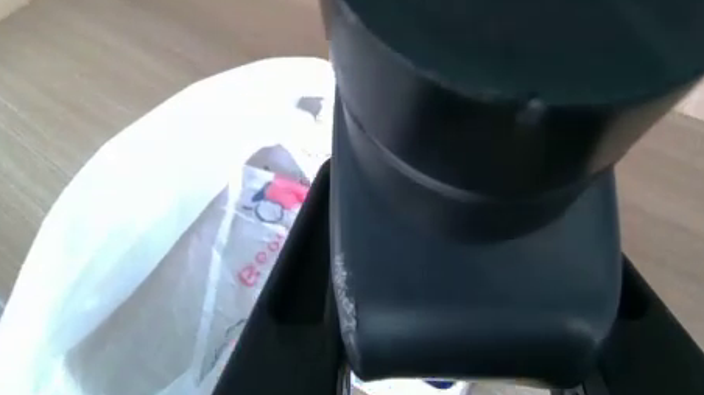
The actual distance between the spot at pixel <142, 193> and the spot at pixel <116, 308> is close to 93 millimetres.
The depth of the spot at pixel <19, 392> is 354 millimetres.
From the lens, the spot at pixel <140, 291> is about 420 millimetres away.
